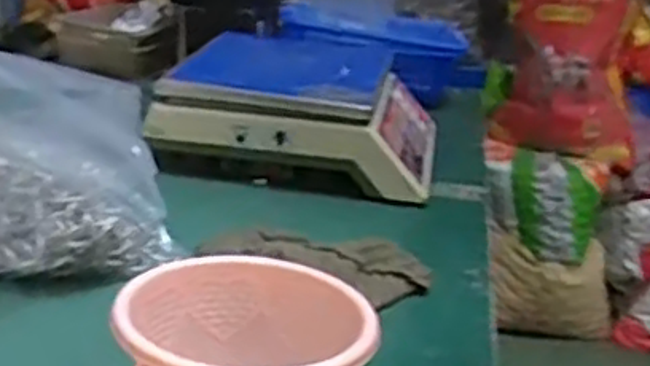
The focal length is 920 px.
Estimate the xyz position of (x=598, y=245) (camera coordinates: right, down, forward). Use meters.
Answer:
(0.673, 0.158, 2.349)

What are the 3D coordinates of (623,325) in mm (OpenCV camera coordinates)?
(800, 386, 2546)

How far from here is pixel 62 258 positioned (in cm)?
70.4

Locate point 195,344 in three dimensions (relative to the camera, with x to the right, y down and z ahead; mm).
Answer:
(-84, 105, 588)

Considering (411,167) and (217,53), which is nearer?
(411,167)

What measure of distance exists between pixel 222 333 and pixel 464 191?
51.0 centimetres

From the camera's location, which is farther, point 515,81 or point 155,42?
point 515,81

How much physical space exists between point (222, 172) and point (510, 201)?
1.432 meters

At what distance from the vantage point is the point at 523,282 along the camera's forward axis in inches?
94.74

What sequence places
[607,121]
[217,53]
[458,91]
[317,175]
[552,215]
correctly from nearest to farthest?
[317,175]
[217,53]
[458,91]
[607,121]
[552,215]

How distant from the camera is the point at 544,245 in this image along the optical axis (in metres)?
2.337

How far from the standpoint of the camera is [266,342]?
617 millimetres

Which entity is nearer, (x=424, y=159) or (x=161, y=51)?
(x=424, y=159)

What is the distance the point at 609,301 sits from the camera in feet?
7.900

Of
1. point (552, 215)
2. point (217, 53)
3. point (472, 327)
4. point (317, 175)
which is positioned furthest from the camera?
point (552, 215)

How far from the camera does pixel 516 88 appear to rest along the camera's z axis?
7.332 ft

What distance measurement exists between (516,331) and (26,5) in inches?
65.78

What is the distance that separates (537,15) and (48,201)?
1.704 metres

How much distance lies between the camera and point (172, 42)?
1.345 m

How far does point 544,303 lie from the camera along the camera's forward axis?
241.1 centimetres

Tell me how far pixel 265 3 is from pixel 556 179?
1.058 m

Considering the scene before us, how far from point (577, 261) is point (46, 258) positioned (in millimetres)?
1819

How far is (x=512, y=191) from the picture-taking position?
2.274m
